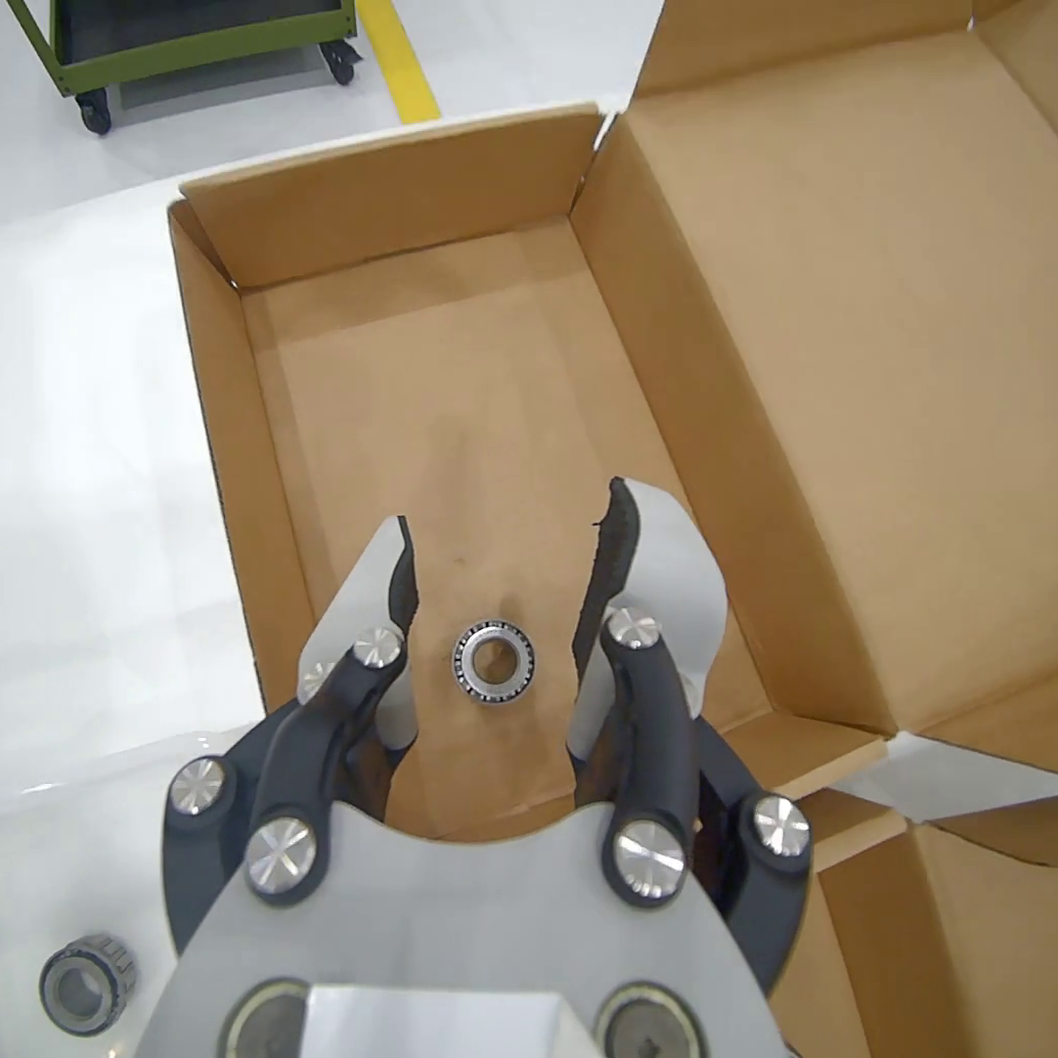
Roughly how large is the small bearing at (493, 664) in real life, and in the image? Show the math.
Actual size ≈ 3.6 cm
Endpoints: (493, 620), (493, 704)
Size in the image = 704 − 620 = 84 px
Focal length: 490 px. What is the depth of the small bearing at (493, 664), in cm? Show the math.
Depth = focal length × actual size / size in the image = 490 × 3.6 / 84 = 21.0 cm
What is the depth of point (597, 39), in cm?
116.3
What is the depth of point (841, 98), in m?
0.216
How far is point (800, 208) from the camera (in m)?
0.209
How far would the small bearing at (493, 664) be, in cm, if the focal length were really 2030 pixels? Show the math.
Depth = focal length × actual size / size in the image = 2030 × 3.6 / 84 = 87.0 cm
